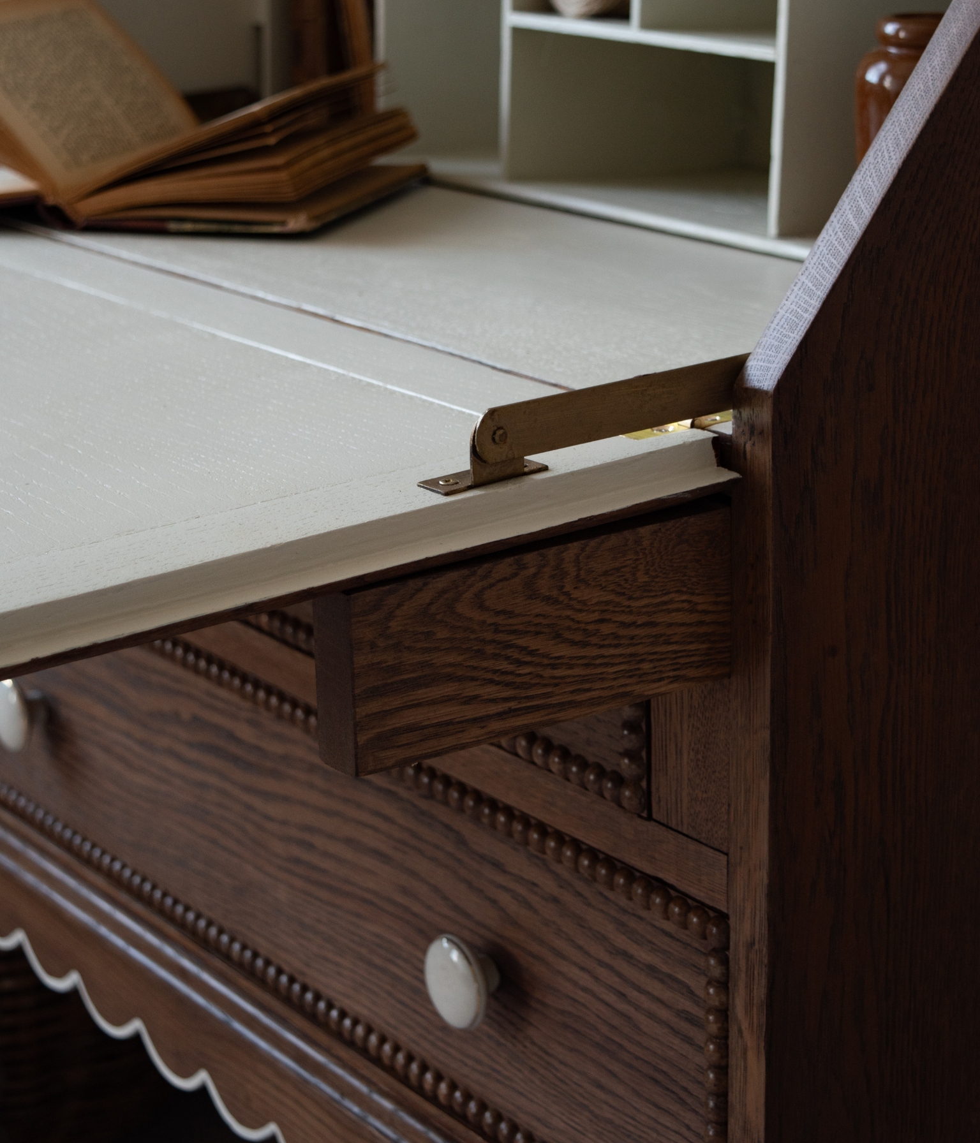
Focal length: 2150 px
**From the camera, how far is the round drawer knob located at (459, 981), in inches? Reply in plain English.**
The camera is separated from the round drawer knob located at (459, 981) by 37.1 in.

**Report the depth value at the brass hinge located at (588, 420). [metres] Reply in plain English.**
The estimated depth of the brass hinge located at (588, 420) from the camera is 0.782 m.

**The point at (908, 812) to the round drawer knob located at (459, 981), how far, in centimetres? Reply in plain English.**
The vector from the point at (908, 812) to the round drawer knob located at (459, 981) has a length of 21.0 cm.

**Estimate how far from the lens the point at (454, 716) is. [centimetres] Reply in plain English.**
The point at (454, 716) is at a depth of 78.5 cm.

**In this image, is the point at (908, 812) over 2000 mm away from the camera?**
no

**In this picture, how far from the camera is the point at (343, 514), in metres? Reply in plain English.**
The estimated depth of the point at (343, 514) from the camera is 0.747 m.

